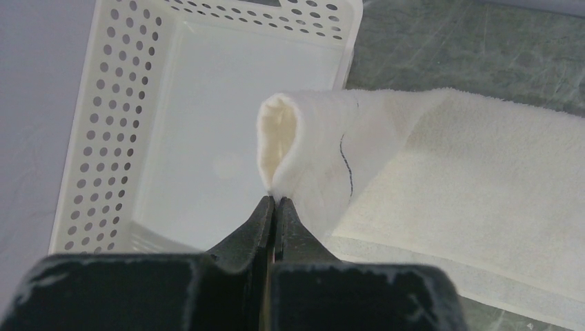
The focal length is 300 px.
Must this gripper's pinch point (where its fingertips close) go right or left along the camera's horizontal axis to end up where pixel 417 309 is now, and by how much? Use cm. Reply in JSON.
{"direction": "right", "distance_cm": 1.9}

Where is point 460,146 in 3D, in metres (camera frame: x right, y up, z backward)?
(0.143, 0.018, -0.250)

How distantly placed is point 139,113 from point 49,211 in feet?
0.39

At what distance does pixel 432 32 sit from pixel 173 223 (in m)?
0.31

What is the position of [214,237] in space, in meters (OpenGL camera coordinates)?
(-0.081, -0.074, -0.312)

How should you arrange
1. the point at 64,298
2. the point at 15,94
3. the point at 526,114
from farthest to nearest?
the point at 526,114, the point at 15,94, the point at 64,298

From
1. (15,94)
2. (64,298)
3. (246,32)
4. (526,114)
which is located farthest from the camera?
(246,32)

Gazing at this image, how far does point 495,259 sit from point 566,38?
0.18 m

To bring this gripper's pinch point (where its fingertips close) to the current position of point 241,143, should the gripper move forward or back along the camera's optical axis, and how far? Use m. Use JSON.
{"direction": "forward", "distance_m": 0.150}

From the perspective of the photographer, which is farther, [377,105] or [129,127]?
[129,127]

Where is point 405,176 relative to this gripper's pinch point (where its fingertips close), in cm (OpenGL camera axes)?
(10.6, 0.9, -11.3)

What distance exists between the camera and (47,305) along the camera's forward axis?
0.100 feet

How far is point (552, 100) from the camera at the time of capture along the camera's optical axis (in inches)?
9.14

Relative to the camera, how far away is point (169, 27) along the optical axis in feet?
0.99

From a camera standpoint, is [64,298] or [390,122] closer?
[64,298]

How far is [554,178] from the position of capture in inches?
9.20

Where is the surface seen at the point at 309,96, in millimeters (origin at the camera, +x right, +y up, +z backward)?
(9, 35, -148)

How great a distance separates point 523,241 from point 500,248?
0.02 metres

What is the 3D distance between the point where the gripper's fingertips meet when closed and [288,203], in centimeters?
2.3

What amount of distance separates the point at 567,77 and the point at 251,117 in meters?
0.26

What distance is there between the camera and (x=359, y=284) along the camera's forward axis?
0.03 m

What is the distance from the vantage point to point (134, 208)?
0.33 m

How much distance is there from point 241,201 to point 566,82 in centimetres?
29.3

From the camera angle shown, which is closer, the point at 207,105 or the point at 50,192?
the point at 50,192

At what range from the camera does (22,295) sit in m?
0.03

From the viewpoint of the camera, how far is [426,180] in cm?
25.8

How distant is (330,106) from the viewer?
15.1 cm
